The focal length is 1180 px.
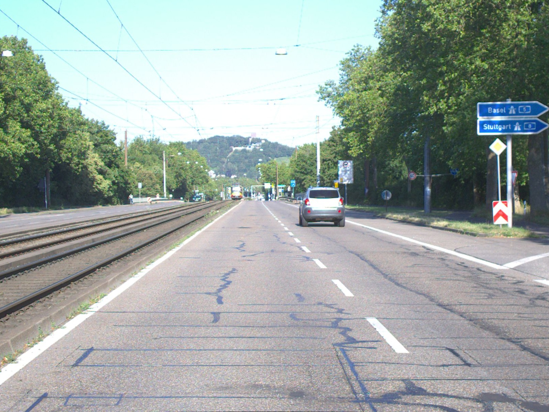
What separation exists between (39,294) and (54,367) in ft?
31.0

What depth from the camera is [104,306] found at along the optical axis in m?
15.3

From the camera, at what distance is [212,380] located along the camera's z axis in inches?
373

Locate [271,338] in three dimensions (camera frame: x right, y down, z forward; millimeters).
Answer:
(-33, 1361, 12151)

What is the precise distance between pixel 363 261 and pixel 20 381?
16569mm

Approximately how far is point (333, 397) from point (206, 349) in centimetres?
281

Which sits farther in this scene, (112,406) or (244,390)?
(244,390)

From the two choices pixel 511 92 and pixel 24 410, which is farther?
pixel 511 92

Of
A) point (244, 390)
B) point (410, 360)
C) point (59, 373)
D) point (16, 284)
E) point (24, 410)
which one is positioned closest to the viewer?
point (24, 410)

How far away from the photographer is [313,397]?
8.76 m

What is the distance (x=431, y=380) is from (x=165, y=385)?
2163mm

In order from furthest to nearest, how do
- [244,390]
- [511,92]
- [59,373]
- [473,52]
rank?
[473,52], [511,92], [59,373], [244,390]

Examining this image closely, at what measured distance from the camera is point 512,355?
35.8 feet

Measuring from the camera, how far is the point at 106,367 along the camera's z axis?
10.2 meters

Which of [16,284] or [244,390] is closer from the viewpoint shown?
[244,390]

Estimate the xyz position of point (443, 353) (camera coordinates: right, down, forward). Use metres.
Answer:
(1.60, 1.39, 11.18)

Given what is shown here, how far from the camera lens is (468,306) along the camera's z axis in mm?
15707

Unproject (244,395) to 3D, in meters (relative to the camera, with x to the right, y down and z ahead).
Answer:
(-0.23, 1.42, 8.85)

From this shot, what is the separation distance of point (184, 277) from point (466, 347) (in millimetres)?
9667

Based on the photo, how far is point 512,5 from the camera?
178ft

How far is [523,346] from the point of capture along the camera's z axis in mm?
11609

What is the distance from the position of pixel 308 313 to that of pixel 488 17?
40396 mm

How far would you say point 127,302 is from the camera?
1604 cm
